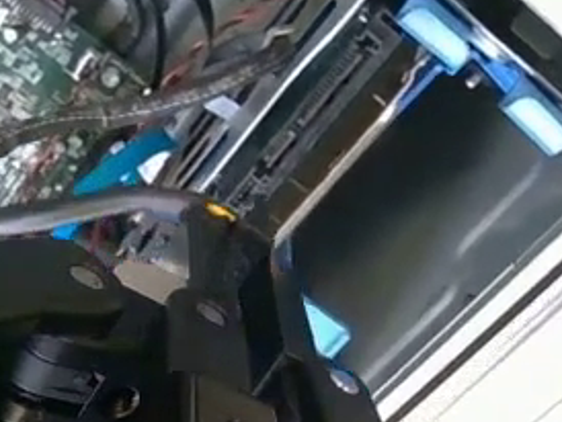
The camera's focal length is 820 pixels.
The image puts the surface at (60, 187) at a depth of 33.0 cm.
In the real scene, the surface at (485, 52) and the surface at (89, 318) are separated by 12.8 cm, point to point.
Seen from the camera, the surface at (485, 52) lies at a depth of 19.6 cm.
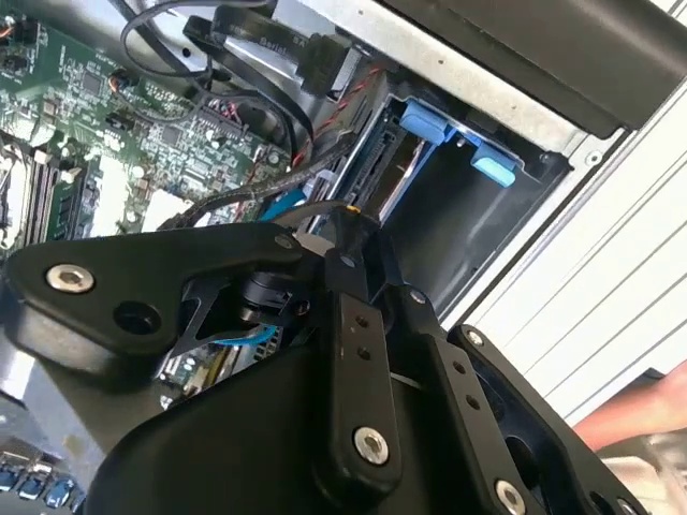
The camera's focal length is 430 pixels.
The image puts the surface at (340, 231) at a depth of 14.1 cm.
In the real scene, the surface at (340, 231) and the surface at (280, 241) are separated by 3.4 cm, point to point.
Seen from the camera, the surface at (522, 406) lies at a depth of 10.0 cm.
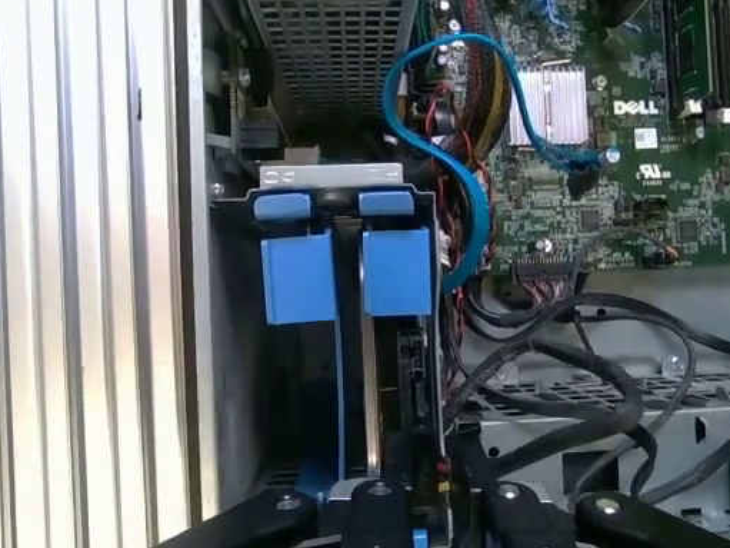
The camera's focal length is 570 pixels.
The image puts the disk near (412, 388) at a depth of 17.7 cm.
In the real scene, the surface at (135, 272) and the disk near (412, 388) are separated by 21.1 cm, point to point.
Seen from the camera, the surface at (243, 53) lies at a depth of 19.8 cm.
